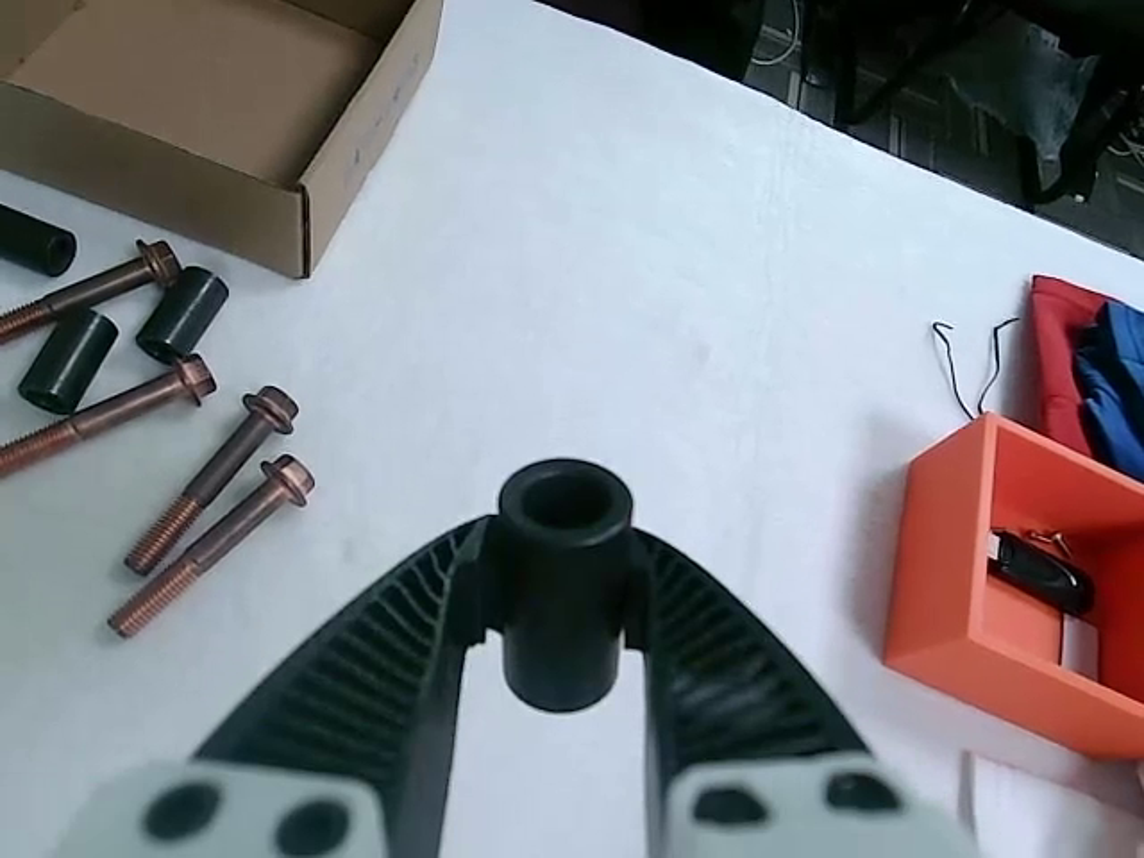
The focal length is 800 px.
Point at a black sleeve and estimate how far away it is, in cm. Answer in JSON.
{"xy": [567, 610], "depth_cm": 12.5}
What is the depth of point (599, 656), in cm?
13.4
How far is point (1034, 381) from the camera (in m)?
0.42
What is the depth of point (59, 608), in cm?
24.8
